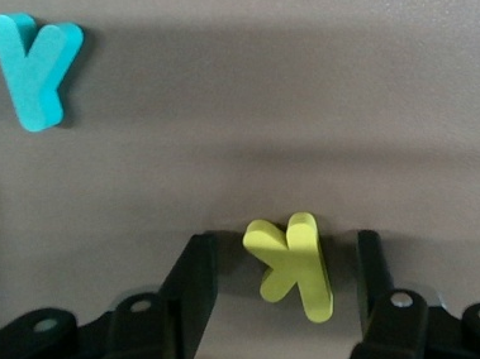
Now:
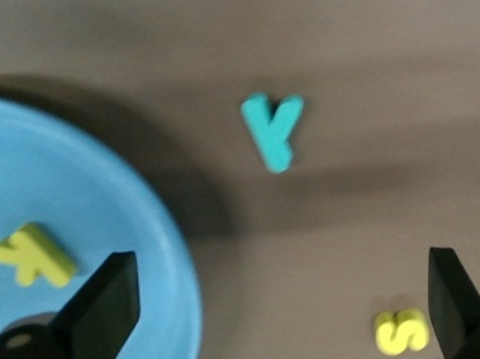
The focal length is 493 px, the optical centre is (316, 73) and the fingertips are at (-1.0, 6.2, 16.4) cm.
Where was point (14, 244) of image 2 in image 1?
out of view
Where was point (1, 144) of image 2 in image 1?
out of view
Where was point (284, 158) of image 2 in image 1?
[47, 113]
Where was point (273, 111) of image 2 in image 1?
[32, 38]
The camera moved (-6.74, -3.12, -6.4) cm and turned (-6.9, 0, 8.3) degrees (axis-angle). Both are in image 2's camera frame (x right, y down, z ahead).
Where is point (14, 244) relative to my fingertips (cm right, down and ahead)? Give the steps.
In image 1: out of view, so can't triangulate
Estimated depth ~ 21.7 cm
Right of the camera ~ -13.5 cm
Down from the camera ~ 7.6 cm
Offset = (right, down, depth) - fingertips = (-13.5, 7.6, 21.7) - (-1.0, 6.2, 16.4) = (-12.5, 1.4, 5.3) cm
Between the fingers? no
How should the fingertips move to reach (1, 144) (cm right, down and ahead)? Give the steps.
In image 1: out of view, so can't triangulate
Estimated depth ~ 20.9 cm
Right of the camera ~ -13.5 cm
Down from the camera ~ 3.1 cm
Offset = (right, down, depth) - fingertips = (-13.5, 3.1, 20.9) - (-1.0, 6.2, 16.4) = (-12.5, -3.1, 4.5) cm
Between the fingers? no
